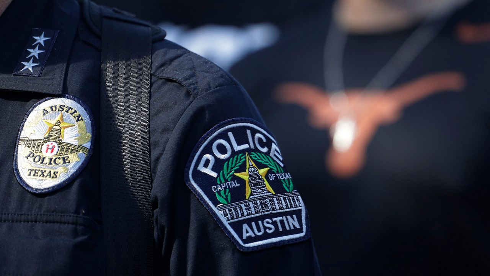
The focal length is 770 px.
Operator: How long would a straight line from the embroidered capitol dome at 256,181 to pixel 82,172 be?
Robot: roughly 14.3cm
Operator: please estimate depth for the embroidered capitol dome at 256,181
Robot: It's 65.0cm away.
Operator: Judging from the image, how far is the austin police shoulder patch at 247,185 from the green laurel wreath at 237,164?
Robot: Close to 2.0cm.
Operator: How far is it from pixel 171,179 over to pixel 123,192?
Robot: Roughly 4.2cm.
